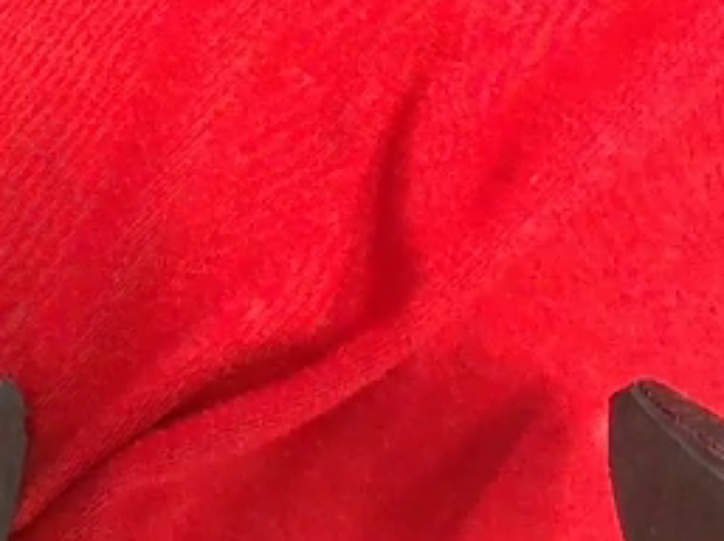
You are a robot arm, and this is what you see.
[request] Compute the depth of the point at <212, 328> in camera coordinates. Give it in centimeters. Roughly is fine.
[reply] approx. 14 centimeters
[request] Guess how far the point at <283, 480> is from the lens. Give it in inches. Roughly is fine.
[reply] approx. 6 inches
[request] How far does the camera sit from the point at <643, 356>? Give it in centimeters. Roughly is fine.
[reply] approx. 16 centimeters
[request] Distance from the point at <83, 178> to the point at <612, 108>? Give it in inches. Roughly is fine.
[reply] approx. 3 inches
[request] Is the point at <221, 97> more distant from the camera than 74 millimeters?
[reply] yes
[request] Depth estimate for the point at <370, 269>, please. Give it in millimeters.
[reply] approx. 150 millimeters
